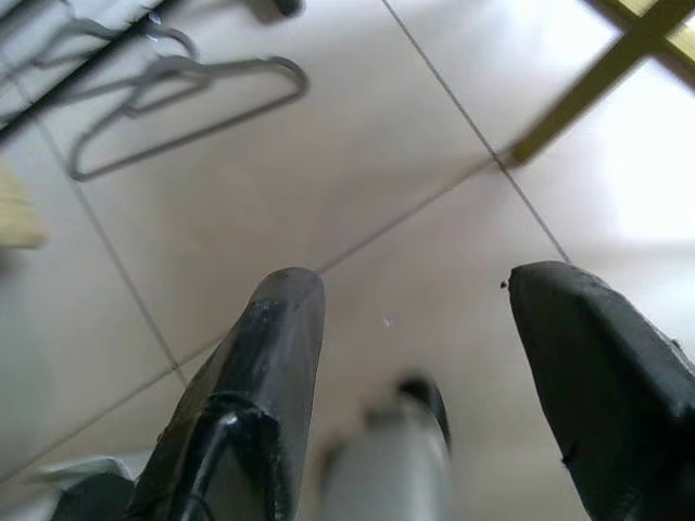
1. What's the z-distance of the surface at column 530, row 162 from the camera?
0.598 meters
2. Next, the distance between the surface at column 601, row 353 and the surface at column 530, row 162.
0.591 meters
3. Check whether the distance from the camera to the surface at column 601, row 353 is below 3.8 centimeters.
no
